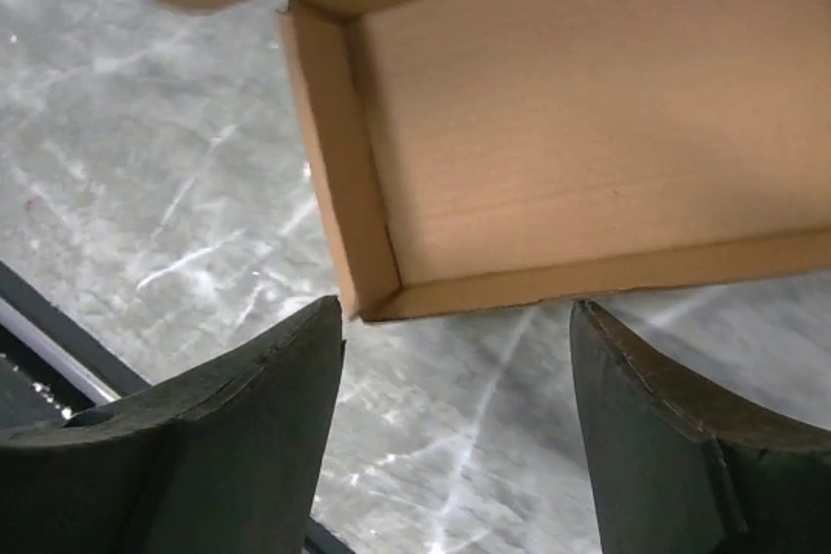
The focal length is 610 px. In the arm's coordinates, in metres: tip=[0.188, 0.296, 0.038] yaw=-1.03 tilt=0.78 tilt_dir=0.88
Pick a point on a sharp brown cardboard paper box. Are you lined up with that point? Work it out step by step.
Sharp brown cardboard paper box: at (579, 82)
Where the gripper would land if it went straight down: (464, 305)
Offset right in the image ≈ 0.025 m
Offset up in the image ≈ 0.056 m
Image right, in the arm's axes = (cos(yaw), sin(yaw)) = (cos(-1.03), sin(-1.03)) = (0.515, -0.857)
Image up, in the arm's axes = (-sin(yaw), cos(yaw)) = (0.857, 0.515)
Move = offset right × image right + offset up × image up = 0.025 × (0.515, -0.857) + 0.056 × (0.857, 0.515) = (0.061, 0.007) m
Goal = tip + move = (0.188, 0.296) + (0.061, 0.007) = (0.249, 0.303) m
Distance to move = √(0.061² + 0.007²) = 0.061 m
Lined up (within 0.02 m)? 0.061 ≥ 0.02, so no
